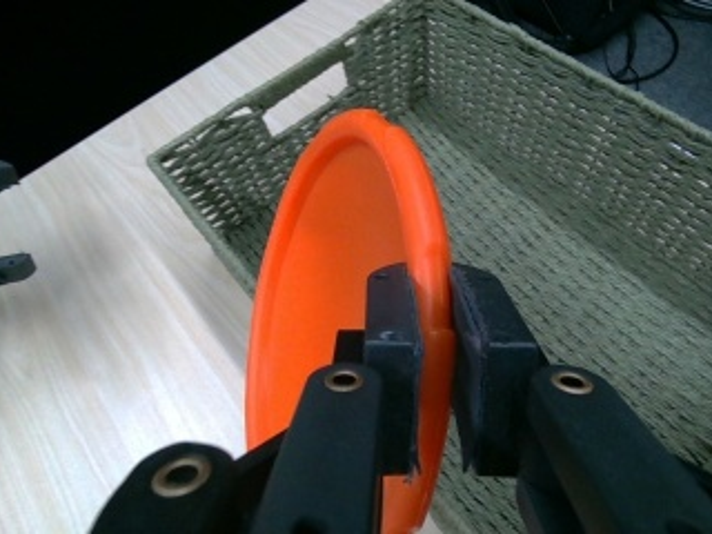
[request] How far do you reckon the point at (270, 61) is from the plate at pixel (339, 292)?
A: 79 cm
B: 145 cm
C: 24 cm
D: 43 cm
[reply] D
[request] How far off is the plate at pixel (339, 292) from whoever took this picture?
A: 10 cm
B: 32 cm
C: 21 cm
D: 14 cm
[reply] C
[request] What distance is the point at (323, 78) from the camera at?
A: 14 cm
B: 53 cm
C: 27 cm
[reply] B
